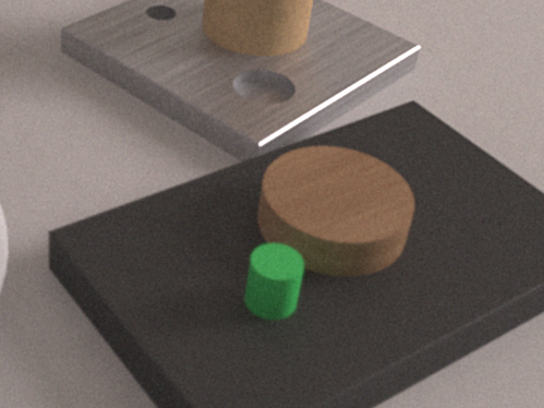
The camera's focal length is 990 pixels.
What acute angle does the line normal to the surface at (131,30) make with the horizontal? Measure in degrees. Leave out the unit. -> 90
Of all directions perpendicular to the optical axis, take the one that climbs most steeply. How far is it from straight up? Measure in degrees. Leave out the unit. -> 39
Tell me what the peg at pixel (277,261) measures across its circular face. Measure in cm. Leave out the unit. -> 1.2
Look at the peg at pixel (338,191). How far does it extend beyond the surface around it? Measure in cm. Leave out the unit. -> 1.1
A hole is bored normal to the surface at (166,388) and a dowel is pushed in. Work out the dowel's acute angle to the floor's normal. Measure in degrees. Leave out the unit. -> 90
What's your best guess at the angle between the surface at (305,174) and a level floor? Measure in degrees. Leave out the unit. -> 0
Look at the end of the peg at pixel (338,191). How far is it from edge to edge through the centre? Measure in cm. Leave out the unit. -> 3.9
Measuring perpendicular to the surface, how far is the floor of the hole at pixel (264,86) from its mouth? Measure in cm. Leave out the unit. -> 0.4
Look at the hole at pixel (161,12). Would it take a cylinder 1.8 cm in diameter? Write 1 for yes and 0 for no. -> 0
